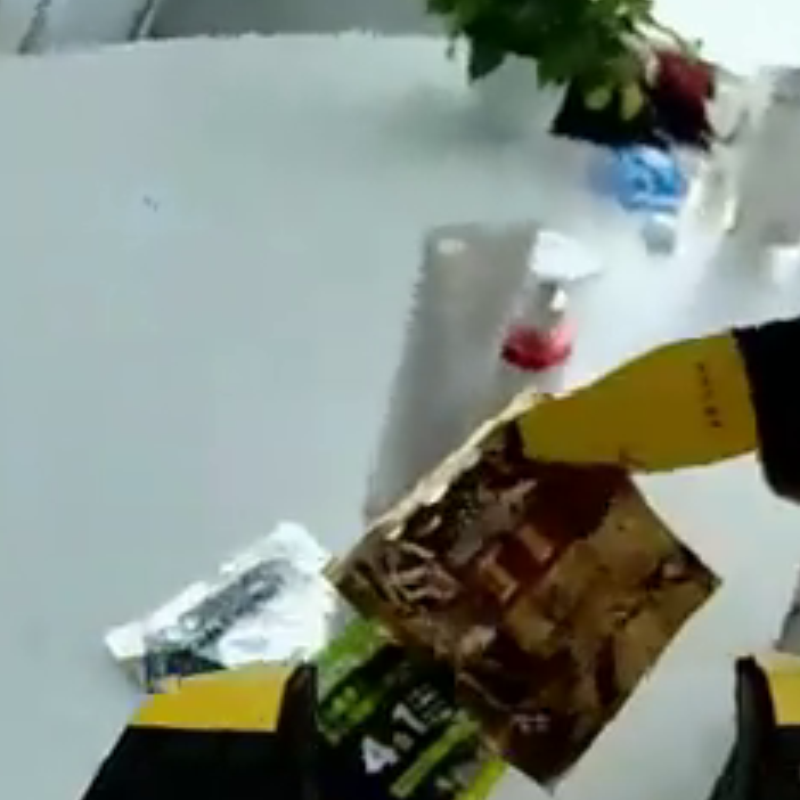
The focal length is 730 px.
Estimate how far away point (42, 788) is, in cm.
19.6
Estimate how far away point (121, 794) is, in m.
0.06
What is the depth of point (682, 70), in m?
1.38
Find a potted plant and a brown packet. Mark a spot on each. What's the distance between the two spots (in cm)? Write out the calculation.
Potted plant: pixel (545, 11), depth ≈ 90.7 cm
Brown packet: pixel (531, 576), depth ≈ 14.1 cm
Offset across the image ≈ 51.6 cm
Depth offset = 90.7 - 14.1 = 76.6 cm
Distance = √(offset across the image² + depth offset²) = √(51.6² + 76.6²) = 92.4 cm
